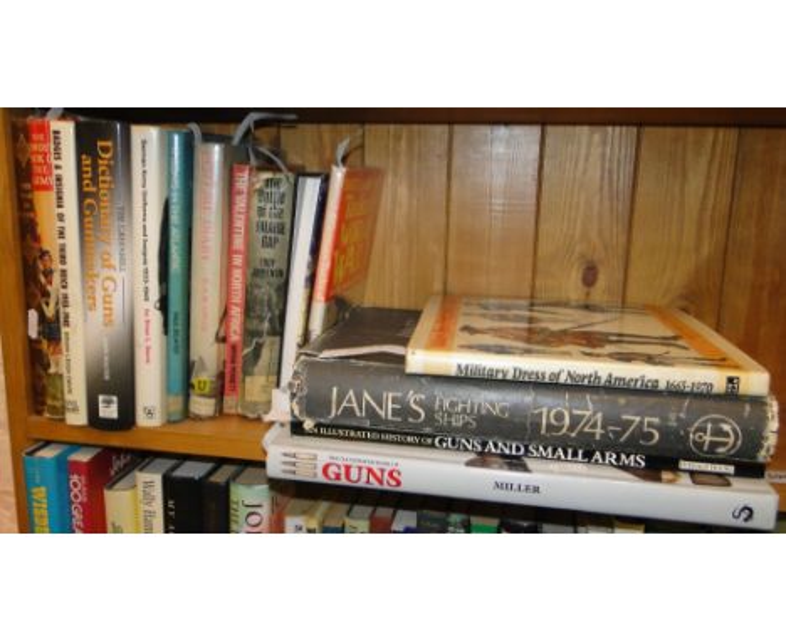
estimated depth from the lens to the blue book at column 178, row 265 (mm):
723
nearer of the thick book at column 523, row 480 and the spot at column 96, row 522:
thick book at column 523, row 480
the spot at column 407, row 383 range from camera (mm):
651
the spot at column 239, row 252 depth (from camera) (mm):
725
